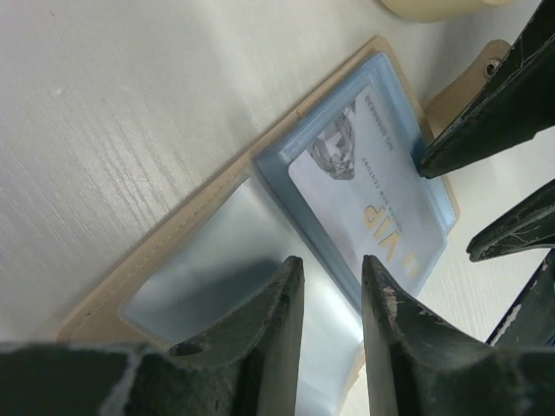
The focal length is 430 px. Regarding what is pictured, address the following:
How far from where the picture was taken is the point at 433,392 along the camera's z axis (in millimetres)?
43

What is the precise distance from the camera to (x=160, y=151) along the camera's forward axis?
131 millimetres

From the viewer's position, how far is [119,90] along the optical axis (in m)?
0.123

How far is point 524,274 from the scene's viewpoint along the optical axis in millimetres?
271

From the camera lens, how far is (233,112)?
0.142 meters

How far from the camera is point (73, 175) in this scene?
119mm

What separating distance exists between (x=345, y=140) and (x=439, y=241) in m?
0.076

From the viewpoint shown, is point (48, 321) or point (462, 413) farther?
point (48, 321)

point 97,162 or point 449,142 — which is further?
point 449,142

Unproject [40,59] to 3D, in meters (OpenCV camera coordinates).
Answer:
(-0.057, -0.036, 0.113)

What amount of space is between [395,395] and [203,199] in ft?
0.294

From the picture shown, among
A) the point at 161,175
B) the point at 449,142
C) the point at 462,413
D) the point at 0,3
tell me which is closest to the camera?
the point at 462,413

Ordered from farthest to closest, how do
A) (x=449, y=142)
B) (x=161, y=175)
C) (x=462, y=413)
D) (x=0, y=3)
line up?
(x=449, y=142), (x=161, y=175), (x=0, y=3), (x=462, y=413)

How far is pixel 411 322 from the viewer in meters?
0.084

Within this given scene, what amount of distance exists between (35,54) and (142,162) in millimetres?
35

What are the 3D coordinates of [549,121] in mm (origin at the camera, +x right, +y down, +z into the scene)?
(123, -40, 178)

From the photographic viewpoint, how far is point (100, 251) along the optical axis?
12.4 centimetres

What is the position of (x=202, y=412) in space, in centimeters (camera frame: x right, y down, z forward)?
(-0.8, 2.3, 4.9)

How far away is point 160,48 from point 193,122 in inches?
0.88

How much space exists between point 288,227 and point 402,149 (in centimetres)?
6.2

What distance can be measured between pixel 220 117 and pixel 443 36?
0.127 metres

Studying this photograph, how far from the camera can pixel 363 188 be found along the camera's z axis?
164 mm
